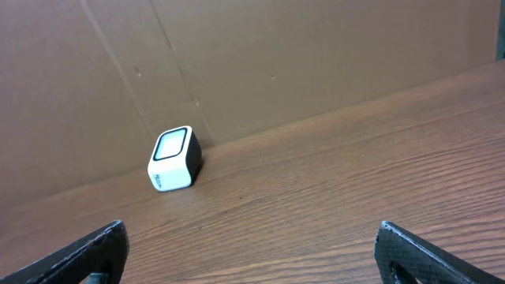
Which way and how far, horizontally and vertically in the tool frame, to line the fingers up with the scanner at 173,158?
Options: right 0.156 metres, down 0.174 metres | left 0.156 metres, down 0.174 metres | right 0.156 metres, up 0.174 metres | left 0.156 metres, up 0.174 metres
left 0.156 metres, down 0.174 metres
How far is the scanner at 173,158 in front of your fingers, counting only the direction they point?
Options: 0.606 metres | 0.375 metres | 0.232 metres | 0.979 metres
0.375 metres
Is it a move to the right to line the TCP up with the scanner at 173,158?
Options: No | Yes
No
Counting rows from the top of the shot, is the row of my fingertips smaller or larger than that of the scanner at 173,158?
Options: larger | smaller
larger
